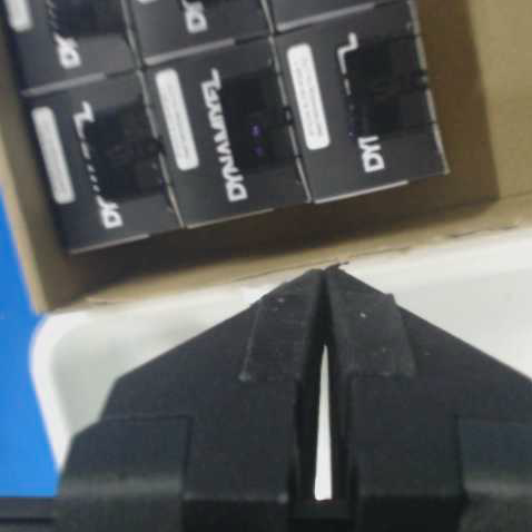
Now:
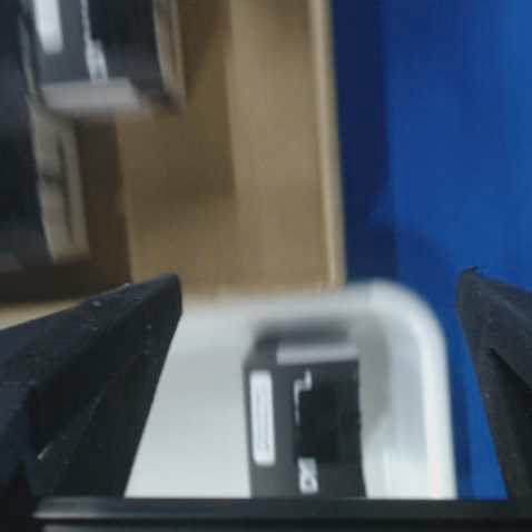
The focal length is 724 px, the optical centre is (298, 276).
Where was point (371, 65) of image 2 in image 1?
out of view
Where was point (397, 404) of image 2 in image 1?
out of view
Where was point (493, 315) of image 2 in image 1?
on the gripper
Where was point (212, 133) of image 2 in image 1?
[456, 34]
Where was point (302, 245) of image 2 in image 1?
out of view
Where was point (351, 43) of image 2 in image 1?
out of view
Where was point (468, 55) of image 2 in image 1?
out of view
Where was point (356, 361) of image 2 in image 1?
out of view
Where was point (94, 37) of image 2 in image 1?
out of view
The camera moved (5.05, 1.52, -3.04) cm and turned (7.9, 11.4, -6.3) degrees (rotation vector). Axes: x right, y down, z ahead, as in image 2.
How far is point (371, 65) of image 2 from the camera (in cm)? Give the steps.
Same point in image 1: out of view, so can't triangulate
Depth by eye ≈ 32.9 cm
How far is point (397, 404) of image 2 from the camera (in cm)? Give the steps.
Same point in image 1: out of view, so can't triangulate
Depth by eye ≈ 33.3 cm
